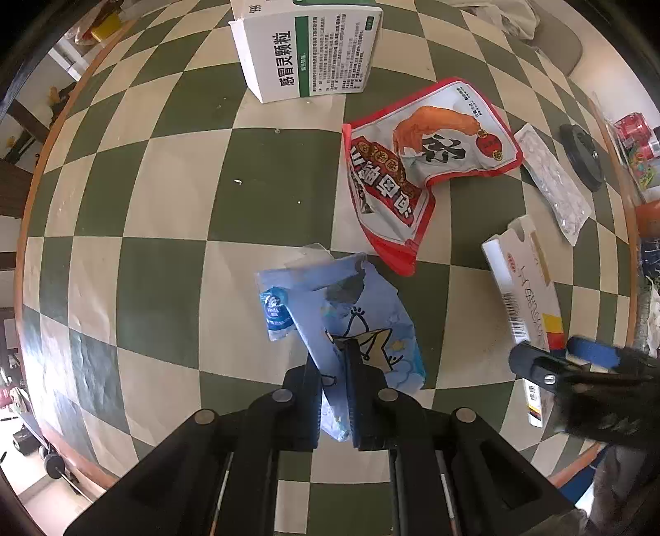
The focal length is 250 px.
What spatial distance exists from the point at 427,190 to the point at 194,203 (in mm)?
164

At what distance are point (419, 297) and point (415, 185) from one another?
0.077 m

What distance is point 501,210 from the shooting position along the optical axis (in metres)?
0.174

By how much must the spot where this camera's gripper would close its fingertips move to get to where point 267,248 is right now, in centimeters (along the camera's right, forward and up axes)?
(-4.2, 2.6, 5.5)

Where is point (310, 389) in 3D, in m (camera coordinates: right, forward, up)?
(-0.008, 0.087, -0.040)

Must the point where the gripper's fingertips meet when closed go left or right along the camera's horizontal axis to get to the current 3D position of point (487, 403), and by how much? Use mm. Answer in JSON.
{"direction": "right", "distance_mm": 133}

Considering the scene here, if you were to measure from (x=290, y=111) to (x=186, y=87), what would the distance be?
0.113 m

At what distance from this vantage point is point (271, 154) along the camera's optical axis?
15.7cm

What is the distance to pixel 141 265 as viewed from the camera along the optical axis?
0.484 ft

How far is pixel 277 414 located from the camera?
2.75 inches

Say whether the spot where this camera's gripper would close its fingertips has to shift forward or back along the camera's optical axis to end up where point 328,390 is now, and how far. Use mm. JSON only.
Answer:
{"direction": "back", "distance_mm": 28}

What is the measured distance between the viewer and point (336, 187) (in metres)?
0.160

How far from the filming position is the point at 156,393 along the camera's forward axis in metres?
0.145

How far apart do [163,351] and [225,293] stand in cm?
6.7

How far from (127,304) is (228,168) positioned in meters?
0.129

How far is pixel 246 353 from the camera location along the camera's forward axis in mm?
154

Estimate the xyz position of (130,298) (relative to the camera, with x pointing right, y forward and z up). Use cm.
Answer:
(-15.4, 14.6, -1.4)

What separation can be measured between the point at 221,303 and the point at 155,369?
0.079 metres

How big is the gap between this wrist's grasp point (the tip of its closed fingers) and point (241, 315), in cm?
6.5

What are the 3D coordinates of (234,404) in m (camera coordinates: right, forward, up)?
(-0.069, 0.151, -0.087)

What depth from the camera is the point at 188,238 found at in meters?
0.152

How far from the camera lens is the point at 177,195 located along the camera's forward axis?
15.0 cm
